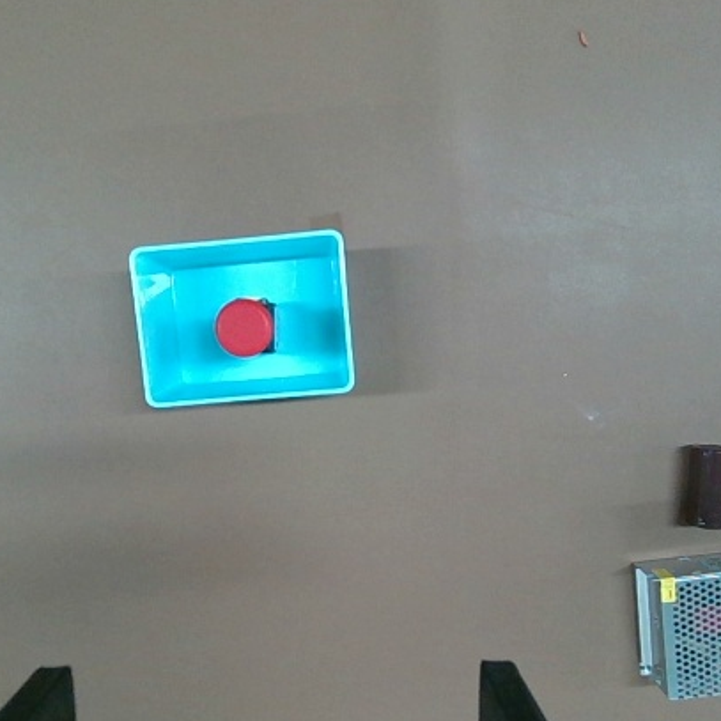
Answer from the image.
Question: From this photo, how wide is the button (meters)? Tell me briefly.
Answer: 0.040 metres wide.

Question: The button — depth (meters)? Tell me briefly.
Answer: It's 0.453 metres away.

